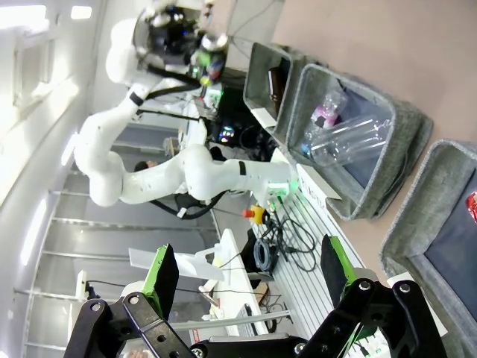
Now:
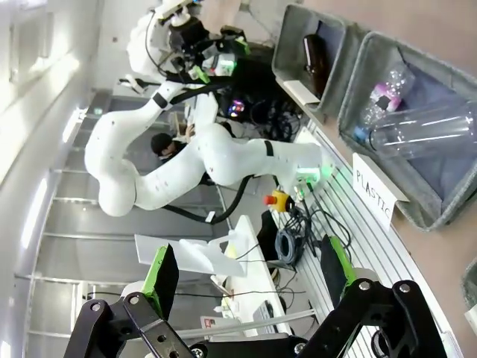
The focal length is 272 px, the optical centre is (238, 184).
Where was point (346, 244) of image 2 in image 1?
[311, 248]
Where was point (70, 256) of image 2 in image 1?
[68, 274]
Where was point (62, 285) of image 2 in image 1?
[59, 300]
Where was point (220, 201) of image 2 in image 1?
[213, 224]
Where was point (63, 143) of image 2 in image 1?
[62, 166]
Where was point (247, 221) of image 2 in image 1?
[230, 233]
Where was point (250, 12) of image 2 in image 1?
[233, 43]
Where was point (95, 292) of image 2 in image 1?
hidden
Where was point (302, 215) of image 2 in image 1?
[276, 226]
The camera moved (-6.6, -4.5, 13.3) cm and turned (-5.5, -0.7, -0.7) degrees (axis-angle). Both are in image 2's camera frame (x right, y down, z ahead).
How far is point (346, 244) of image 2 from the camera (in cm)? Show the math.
Same point in image 1: (311, 248)
Lens distortion: too large to triangulate
Estimated depth ≈ 74.3 cm
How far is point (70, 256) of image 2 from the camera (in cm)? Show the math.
Same point in image 1: (68, 274)
Lens distortion: too large to triangulate
Estimated depth ≈ 259.2 cm
